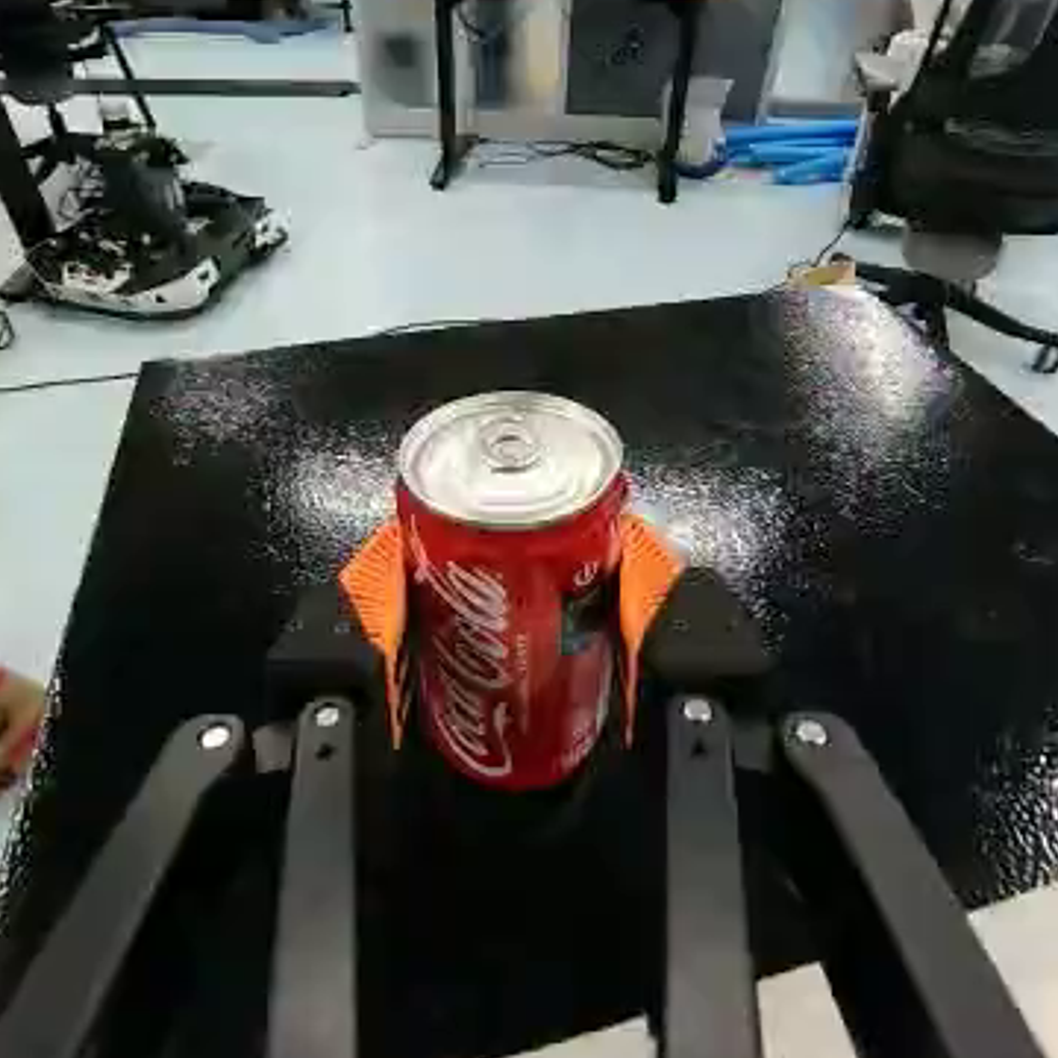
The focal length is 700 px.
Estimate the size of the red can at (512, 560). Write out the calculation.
True size ≈ 11.2 cm
Edge pixels: (512, 392), (512, 789)
Size in the image = 789 − 392 = 397 px
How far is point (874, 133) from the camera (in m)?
1.692
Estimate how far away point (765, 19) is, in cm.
269.1
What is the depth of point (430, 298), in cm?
205.5
